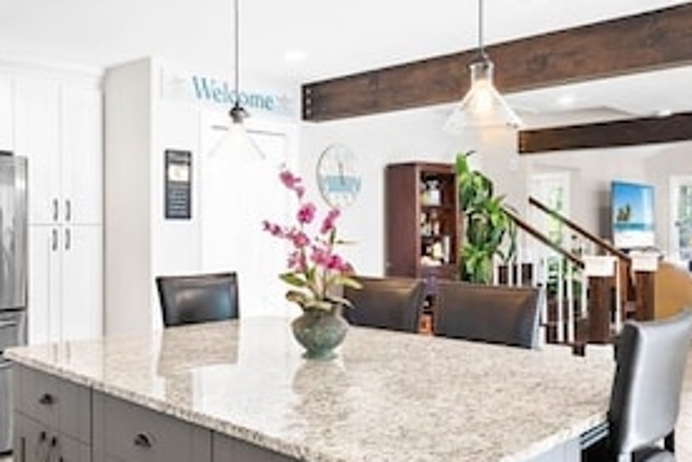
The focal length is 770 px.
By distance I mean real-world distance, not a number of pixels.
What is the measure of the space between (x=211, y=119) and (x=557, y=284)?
11.6 feet

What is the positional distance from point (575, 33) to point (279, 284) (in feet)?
8.38

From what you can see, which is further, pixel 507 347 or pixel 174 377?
pixel 507 347

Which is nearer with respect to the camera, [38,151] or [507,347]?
[507,347]

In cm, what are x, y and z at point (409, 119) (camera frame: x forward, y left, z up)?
(712, -56, 101)

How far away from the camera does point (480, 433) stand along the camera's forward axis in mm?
1638

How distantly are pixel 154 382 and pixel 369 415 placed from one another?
673 mm

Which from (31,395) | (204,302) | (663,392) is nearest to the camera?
(663,392)

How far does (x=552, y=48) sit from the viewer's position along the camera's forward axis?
4220mm

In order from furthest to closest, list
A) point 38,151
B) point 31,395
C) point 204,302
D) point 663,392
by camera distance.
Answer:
point 38,151 > point 204,302 > point 31,395 > point 663,392

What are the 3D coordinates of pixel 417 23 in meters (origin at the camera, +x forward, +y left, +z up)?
(4.02, -0.35, 1.06)

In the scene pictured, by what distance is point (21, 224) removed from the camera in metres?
4.26

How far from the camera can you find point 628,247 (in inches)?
445

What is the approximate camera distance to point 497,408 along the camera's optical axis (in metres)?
1.87

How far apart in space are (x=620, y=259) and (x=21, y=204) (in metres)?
4.78

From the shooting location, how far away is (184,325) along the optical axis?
3.48 meters

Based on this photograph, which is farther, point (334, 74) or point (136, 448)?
point (334, 74)

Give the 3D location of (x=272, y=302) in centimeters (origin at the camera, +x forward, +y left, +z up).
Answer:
(536, 53, -50)

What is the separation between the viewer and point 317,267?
2491 millimetres

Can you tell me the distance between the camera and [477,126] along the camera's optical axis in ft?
8.79

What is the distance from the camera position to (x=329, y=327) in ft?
8.29

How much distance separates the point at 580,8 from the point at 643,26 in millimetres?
342

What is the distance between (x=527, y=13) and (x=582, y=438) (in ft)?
8.40
